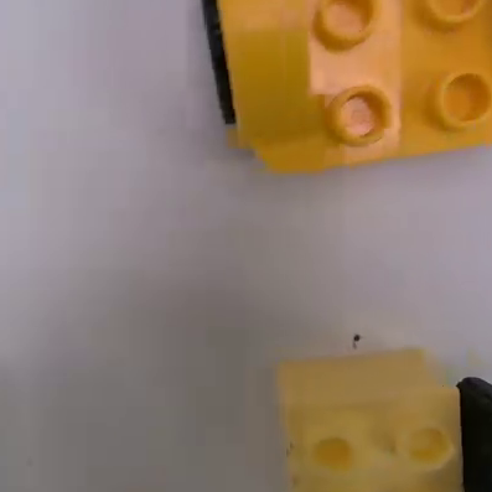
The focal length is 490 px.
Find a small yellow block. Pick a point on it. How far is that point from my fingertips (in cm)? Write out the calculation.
Where the fingertips would meet: at (218, 408), depth ≈ 9.5 cm
Small yellow block: at (373, 407), depth ≈ 8.4 cm
Ahead = object depth - fingertip depth = 8.4 - 9.5 = -1.1 cm
Right of the fingertips ≈ 2.7 cm
Down from the fingertips ≈ -0.4 cm
Distance = √(ahead² + right² + down²) = √((-1.1)² + 2.7² + (-0.4)²) = 2.9 cm
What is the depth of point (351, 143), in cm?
7.6
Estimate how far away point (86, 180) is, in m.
0.102
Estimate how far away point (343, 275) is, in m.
0.102
